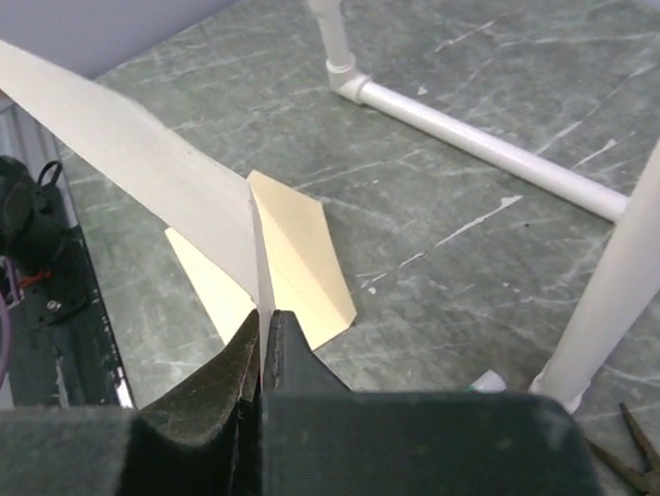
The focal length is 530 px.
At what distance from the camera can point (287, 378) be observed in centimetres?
9.1

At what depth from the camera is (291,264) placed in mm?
542

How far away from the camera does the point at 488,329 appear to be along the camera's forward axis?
1.566ft

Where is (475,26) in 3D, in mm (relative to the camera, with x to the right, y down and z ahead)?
(178, -274, 664)

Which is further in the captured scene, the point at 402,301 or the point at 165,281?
the point at 165,281

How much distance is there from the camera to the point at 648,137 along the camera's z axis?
546 mm

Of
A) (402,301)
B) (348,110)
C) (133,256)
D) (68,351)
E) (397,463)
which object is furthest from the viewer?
(348,110)

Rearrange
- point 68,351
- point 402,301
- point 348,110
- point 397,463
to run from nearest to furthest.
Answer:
point 397,463, point 402,301, point 68,351, point 348,110

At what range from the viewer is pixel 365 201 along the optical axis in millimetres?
565

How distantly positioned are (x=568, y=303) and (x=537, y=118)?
0.706 feet

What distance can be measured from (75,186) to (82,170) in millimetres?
25

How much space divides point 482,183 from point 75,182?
497 mm

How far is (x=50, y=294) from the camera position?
0.57m

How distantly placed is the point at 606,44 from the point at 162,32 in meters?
0.59

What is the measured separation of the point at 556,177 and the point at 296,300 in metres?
0.28

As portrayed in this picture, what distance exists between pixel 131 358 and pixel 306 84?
391 millimetres

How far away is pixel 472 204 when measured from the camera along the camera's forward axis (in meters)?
0.54

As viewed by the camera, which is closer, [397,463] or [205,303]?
[397,463]

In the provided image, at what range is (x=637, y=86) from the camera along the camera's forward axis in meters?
0.58

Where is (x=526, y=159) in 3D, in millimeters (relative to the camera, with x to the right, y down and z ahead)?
(192, -87, 531)

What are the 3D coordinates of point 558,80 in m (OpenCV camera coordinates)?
(0.252, -0.185, 0.600)

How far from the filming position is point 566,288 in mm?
483

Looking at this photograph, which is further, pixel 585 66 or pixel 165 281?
pixel 585 66
